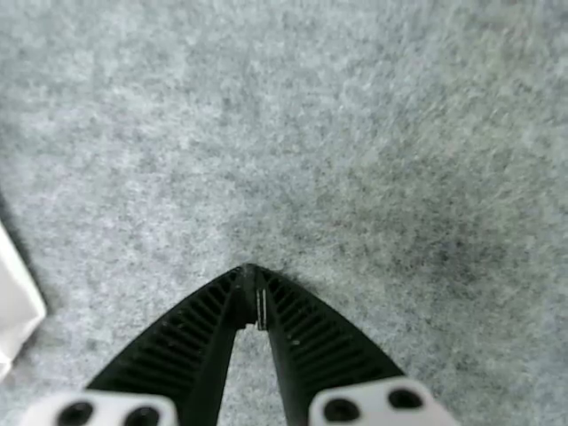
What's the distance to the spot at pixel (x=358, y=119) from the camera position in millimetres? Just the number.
101
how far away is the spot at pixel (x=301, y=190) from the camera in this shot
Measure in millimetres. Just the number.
107
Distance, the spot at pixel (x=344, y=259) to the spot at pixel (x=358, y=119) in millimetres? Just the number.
39
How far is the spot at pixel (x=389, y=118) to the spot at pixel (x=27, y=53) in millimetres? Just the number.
89
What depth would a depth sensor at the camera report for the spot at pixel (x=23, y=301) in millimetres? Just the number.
114
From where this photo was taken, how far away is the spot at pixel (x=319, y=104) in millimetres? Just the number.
100
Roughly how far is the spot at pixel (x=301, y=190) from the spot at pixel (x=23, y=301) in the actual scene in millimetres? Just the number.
84
